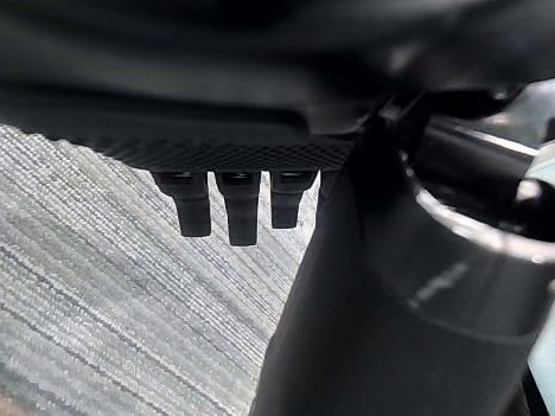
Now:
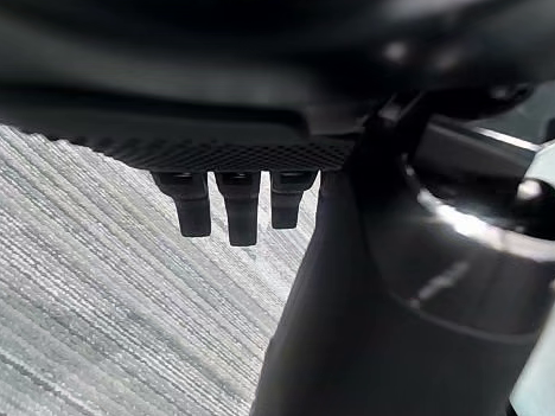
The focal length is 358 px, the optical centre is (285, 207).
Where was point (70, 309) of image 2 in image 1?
[151, 277]
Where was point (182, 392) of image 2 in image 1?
[242, 354]
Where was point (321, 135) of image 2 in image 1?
on the gripper
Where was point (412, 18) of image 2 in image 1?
on the gripper
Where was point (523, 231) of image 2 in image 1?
on the gripper
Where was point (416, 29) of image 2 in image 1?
on the gripper
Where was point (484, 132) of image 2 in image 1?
moved
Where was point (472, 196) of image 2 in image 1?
on the gripper
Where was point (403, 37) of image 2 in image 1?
on the gripper
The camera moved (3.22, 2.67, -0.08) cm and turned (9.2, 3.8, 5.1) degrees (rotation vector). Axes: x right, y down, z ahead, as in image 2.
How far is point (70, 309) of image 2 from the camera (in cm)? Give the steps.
In image 1: (151, 277)
Lens distortion: small
Corrected for the turn = (151, 277) rotated by (-9.2, -3.8, -5.1) degrees = (126, 356)
Shift in x = 126 - 70 = 56 px
Pixels from centre = 126 - 285 = -159 px
Depth = (focal length · move right - pixels from centre · move ahead) / shift = (358 · 3.22 - (-159) · (-0.08)) / 56 = (1152.76 - 12.72) / 56 = 1140.04 / 56 = 20.4 cm
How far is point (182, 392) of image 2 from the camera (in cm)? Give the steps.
In image 1: (242, 354)
Lens distortion: small
Corrected for the turn = (242, 354) rotated by (-9.2, -3.8, -5.1) degrees = (230, 433)
Shift in x = 230 - 182 = 48 px
Pixels from centre = 230 - 285 = -55 px
Depth = (focal length · move right - pixels from centre · move ahead) / shift = (358 · 3.22 - (-55) · (-0.08)) / 48 = (1152.76 - 4.4) / 48 = 1148.36 / 48 = 23.9 cm
